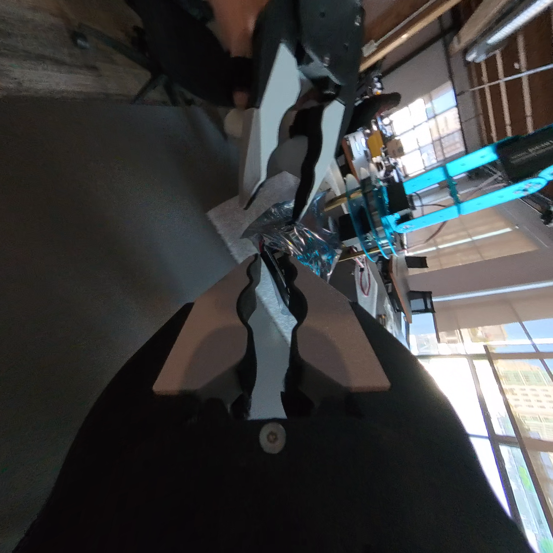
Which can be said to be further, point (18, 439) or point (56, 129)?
point (56, 129)

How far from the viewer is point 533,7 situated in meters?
2.736

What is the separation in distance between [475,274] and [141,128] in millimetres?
5874

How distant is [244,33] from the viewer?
0.553 ft

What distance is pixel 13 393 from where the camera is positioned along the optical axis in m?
0.075

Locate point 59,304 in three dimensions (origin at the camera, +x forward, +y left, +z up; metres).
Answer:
(0.089, 0.083, -0.011)

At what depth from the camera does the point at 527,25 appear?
3.467m

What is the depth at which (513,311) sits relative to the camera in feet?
12.274

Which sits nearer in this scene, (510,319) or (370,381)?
(370,381)

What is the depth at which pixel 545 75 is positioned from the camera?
3446 mm

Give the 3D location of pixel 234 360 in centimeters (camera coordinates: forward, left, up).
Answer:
(7.1, 1.3, -2.6)

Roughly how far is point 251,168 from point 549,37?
5.849m

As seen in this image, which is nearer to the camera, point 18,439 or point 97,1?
point 18,439

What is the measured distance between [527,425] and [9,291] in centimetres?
429.6

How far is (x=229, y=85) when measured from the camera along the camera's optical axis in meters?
0.181

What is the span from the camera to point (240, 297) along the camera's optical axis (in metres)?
0.097

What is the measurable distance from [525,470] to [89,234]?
406.0cm

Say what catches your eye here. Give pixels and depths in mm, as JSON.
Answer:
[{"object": "blue metal-frame assembly", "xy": [427, 180], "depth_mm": 284}, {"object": "pale foam sheet", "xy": [227, 227], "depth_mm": 169}, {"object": "bag", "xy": [299, 242], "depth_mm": 184}]
